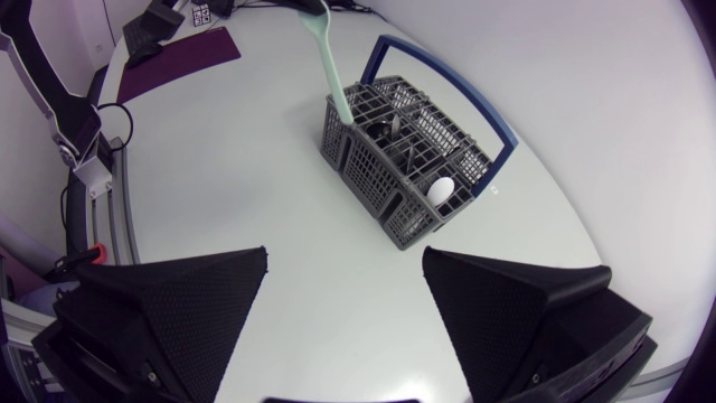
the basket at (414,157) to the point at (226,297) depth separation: 22 cm
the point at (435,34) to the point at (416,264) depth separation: 33 cm
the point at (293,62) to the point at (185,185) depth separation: 21 cm
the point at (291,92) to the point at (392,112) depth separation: 16 cm
